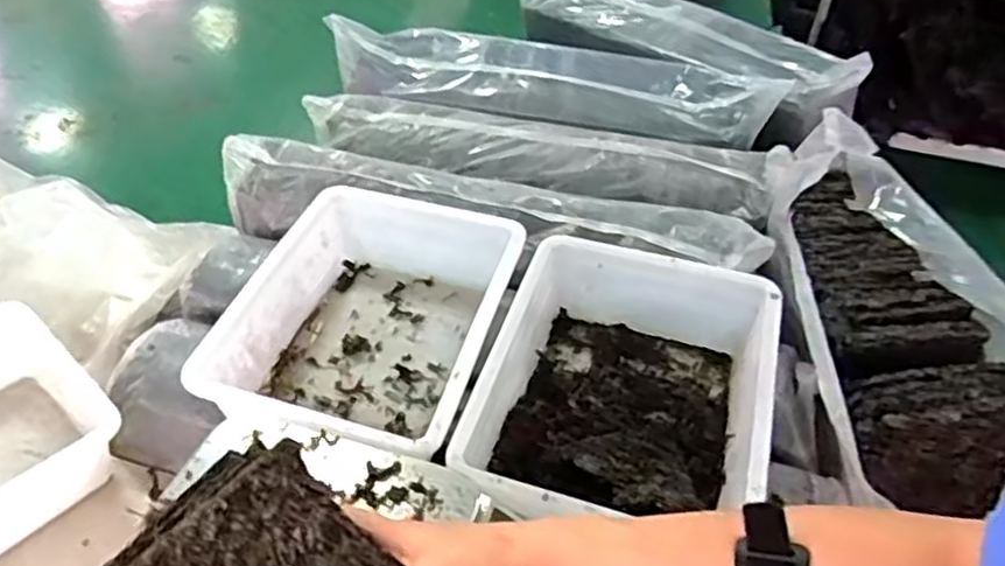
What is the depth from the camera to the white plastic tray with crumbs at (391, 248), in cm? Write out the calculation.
Opposite edges: (181, 381), (526, 233)
Actual size across the line of sight ≈ 43.7 cm
Apparent size = √((526 − 181)² + (381 − 233)²) = 375 px
Focal length ≈ 780 px
Distance = focal length × actual size / apparent size = 780 × 43.7 / 375 = 90.9 cm
